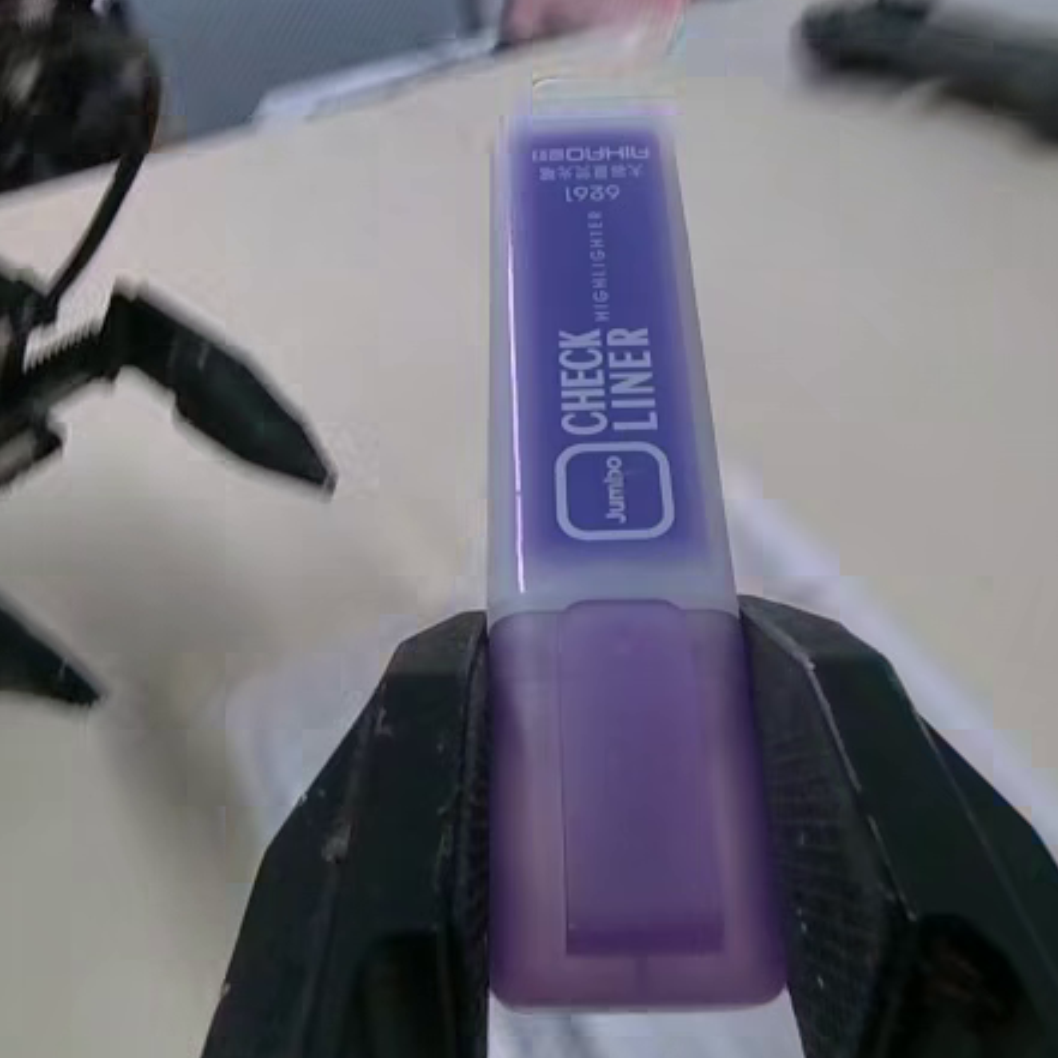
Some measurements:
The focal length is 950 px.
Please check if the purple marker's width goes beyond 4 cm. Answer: nope
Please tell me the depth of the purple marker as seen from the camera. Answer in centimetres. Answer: 9.2
